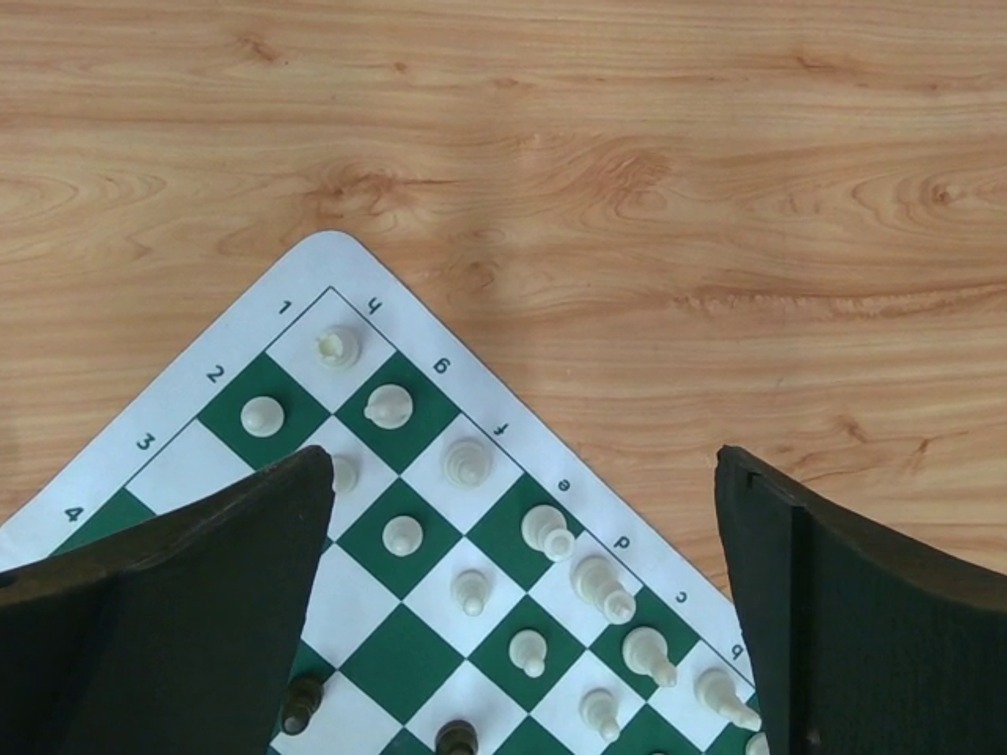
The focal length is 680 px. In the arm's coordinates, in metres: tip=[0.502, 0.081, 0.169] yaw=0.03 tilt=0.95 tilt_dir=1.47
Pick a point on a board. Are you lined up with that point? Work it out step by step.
Board: pixel (173, 452)
Spot straight below the gripper: (478, 443)
Error right in the picture ≈ -0.120 m
Error up in the picture ≈ -0.002 m
Picture right, in the arm's axes = (cos(yaw), sin(yaw)) = (cos(0.03), sin(0.03)) = (1.000, 0.030)
Picture up, in the arm's axes = (-sin(yaw), cos(yaw)) = (-0.030, 1.000)
Move = error right * picture right + error up * picture up = -0.120 * (1.000, 0.030) + (-0.002) * (-0.030, 1.000) = (-0.120, -0.006) m
Target = tip + move = (0.502, 0.081) + (-0.120, -0.006) = (0.382, 0.075) m
Length of the move = sqrt((-0.120)^2 + (-0.006)^2) = 0.120 m
Lined up (within 0.02 m)? 0.120 >= 0.02, so no
